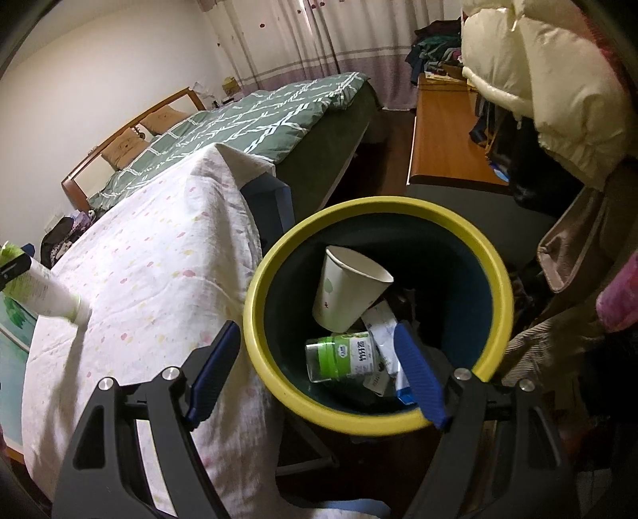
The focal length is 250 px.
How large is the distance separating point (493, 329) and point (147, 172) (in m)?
1.87

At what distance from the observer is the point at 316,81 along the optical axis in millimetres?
1606

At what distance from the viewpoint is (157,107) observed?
191.7 centimetres

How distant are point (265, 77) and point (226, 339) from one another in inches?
133.40

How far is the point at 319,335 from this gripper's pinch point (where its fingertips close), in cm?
18.3

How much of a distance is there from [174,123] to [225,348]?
283.1cm

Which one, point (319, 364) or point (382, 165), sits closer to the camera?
point (319, 364)

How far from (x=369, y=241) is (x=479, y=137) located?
53.5 cm

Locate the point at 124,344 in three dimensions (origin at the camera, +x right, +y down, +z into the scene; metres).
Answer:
(-0.167, 0.072, 0.156)

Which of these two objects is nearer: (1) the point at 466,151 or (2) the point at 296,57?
(1) the point at 466,151

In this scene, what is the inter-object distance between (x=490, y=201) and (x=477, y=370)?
1.498 feet

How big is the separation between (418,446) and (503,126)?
883mm

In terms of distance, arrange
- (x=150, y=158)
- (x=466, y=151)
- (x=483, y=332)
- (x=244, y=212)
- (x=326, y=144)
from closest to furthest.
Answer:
(x=483, y=332), (x=244, y=212), (x=466, y=151), (x=326, y=144), (x=150, y=158)

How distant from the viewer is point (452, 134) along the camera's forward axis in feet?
1.88

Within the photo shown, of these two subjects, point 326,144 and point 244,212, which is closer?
point 244,212

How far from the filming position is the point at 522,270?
468mm

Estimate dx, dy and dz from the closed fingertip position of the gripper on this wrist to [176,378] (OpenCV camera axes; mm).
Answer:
(-47, 2, -66)

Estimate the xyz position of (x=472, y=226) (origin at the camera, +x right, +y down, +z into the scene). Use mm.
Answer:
(152, -34, 201)

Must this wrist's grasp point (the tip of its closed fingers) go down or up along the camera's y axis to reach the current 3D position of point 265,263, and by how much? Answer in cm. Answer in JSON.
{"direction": "up", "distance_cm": 3.5}

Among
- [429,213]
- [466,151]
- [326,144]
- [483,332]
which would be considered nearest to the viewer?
[483,332]

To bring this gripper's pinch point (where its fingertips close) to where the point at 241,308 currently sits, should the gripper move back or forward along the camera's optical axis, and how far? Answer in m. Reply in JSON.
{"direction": "forward", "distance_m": 0.092}

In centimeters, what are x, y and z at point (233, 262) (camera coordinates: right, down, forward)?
(-9.1, 0.0, 26.0)

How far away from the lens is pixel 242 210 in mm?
339

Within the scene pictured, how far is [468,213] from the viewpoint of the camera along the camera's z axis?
476 mm

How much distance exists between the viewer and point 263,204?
1.660 feet

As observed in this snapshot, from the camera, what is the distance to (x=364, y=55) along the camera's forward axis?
1.89 m

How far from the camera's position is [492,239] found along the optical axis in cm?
48.9
